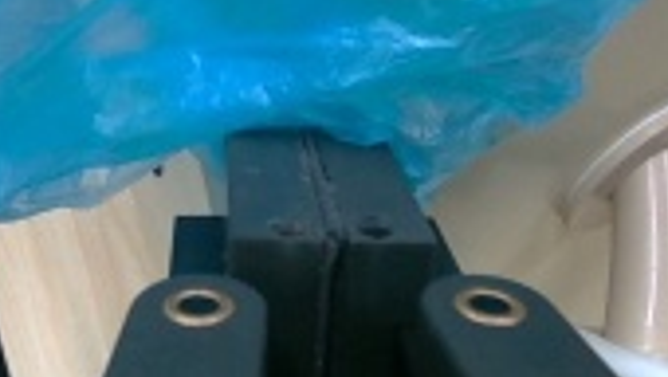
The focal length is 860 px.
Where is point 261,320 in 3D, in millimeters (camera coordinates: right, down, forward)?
(-6, 11, 70)

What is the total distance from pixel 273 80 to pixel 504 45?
2.7cm

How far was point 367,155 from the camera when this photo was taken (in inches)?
3.97

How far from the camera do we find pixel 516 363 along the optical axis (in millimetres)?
68

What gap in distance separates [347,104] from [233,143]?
1.4cm

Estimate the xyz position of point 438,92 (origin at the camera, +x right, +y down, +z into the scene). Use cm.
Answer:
(1.2, -1.2, 10.3)

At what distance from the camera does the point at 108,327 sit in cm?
38.9

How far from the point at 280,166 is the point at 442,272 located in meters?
0.021

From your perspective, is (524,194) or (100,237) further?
(100,237)

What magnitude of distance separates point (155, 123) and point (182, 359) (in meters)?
0.048

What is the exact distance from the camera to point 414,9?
0.095 meters

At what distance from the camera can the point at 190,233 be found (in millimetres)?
95

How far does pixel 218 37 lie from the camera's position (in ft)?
0.334

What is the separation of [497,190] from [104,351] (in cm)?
26.2

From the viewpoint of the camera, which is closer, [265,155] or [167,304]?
[167,304]

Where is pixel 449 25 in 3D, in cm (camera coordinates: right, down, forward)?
(1.2, -1.8, 9.5)

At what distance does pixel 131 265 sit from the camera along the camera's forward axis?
41.2 centimetres

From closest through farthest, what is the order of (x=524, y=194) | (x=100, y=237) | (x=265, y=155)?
(x=265, y=155), (x=524, y=194), (x=100, y=237)

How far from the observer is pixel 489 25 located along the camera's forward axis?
9.5 centimetres

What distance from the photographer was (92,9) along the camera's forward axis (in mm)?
105

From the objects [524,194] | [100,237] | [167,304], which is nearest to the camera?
[167,304]
